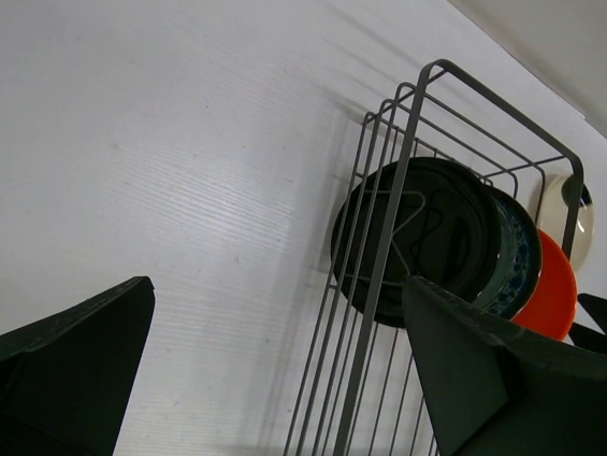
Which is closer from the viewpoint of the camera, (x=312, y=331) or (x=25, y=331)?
(x=25, y=331)

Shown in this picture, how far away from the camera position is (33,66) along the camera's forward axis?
11.03 inches

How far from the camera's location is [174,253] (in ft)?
1.093

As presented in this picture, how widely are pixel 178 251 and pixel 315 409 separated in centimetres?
20.8

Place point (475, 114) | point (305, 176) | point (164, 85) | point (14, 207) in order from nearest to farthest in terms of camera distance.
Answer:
point (14, 207) < point (164, 85) < point (305, 176) < point (475, 114)

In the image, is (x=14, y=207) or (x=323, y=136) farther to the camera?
(x=323, y=136)

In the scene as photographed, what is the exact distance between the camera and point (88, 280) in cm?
29.9

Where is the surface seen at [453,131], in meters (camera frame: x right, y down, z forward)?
(0.179, -0.115, 0.509)

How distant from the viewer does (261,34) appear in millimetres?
372

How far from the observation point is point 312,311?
404 mm

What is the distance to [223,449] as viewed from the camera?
0.357 meters

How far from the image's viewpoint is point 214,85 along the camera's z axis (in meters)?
0.349

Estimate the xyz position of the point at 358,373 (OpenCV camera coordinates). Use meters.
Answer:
(0.038, 0.101, 0.290)

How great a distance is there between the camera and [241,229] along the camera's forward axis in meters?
0.364

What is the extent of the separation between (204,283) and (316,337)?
12.6cm

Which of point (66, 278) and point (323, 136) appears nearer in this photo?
point (66, 278)

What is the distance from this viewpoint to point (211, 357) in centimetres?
35.0

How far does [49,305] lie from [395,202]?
0.840 feet

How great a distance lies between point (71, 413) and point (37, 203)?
0.238 meters

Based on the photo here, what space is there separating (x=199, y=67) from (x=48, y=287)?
0.669 feet

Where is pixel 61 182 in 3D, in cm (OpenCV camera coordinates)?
(-17.0, -3.2, 29.0)

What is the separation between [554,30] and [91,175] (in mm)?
553

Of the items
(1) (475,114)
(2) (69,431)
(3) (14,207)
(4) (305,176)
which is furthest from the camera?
(1) (475,114)
